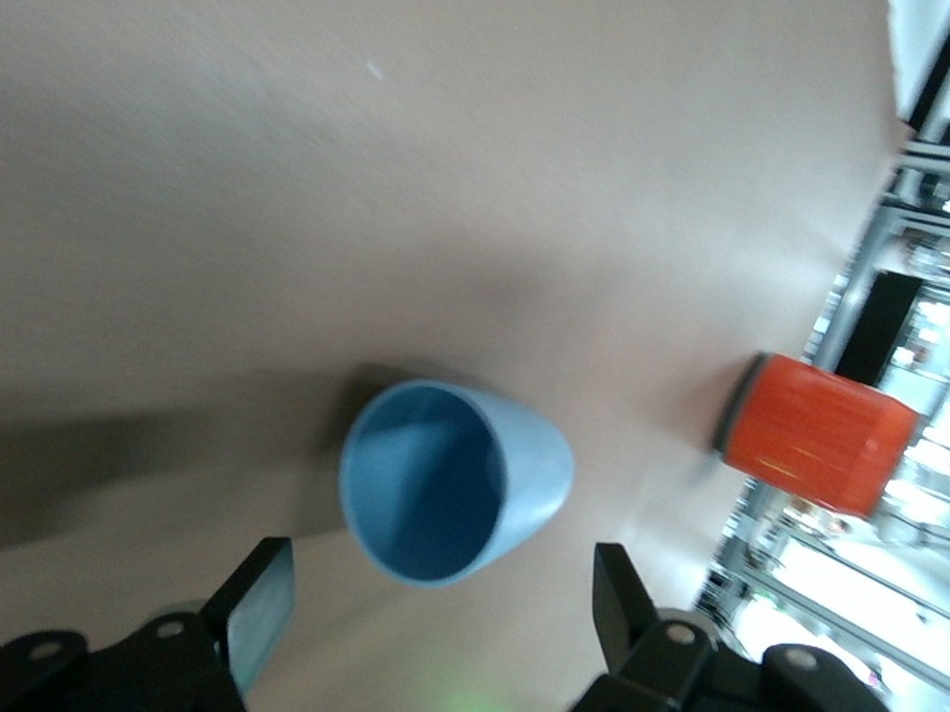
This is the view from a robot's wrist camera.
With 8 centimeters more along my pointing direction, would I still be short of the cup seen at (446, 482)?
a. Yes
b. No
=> a
